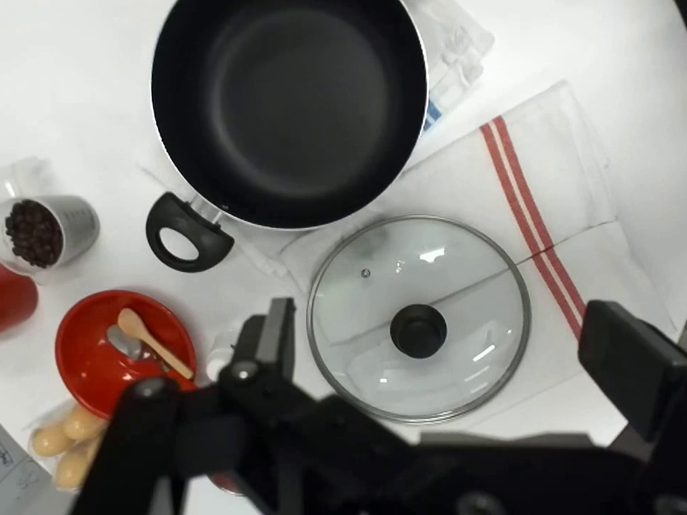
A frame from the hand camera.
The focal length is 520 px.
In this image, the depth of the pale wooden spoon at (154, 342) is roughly 597 millimeters.
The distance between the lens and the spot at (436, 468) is 80 millimeters.
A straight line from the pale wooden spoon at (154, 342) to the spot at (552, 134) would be 489 millimeters long.
